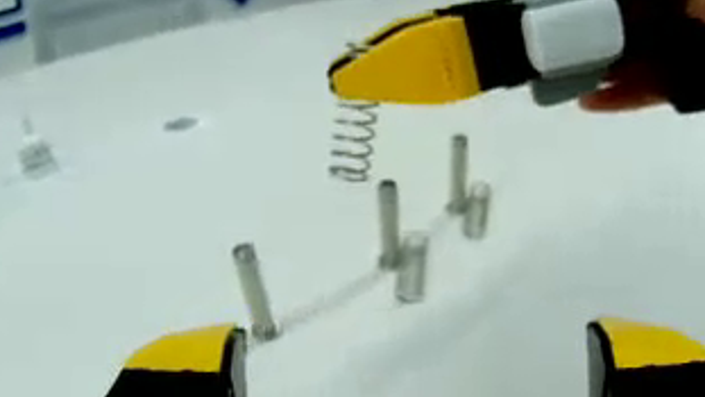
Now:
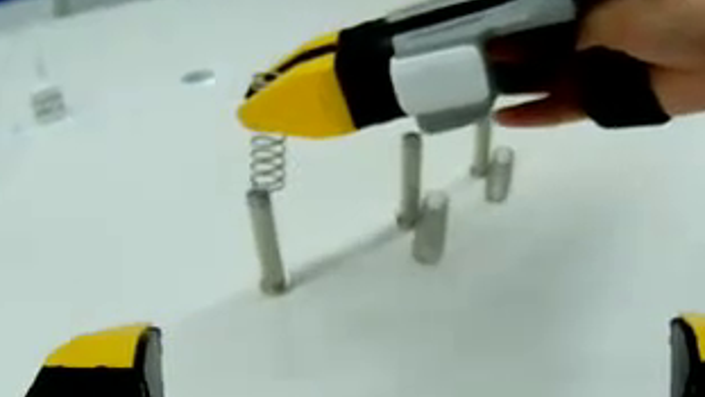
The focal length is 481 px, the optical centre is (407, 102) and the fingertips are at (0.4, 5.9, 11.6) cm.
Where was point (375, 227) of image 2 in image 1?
[357, 272]
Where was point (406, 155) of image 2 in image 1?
[382, 202]
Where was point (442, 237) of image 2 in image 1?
[424, 275]
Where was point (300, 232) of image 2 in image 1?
[284, 282]
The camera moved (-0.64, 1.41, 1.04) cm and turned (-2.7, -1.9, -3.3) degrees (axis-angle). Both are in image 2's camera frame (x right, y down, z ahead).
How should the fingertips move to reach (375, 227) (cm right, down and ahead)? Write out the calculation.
In image 1: (357, 272)
Lens distortion: too large to triangulate
Depth by eye ≈ 27.9 cm
Right of the camera ≈ -1.9 cm
Down from the camera ≈ 7.5 cm
From the fingertips = (right, down, depth) − fingertips = (-1.9, 7.5, 27.9) − (0.4, 5.9, 11.6) = (-2.3, 1.6, 16.3) cm
Between the fingers? no
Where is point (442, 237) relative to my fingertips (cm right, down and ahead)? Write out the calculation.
In image 1: (424, 275)
Lens distortion: too large to triangulate
Depth by eye ≈ 26.2 cm
Right of the camera ≈ 1.9 cm
Down from the camera ≈ 7.6 cm
From the fingertips = (right, down, depth) − fingertips = (1.9, 7.6, 26.2) − (0.4, 5.9, 11.6) = (1.5, 1.7, 14.6) cm
Between the fingers? no
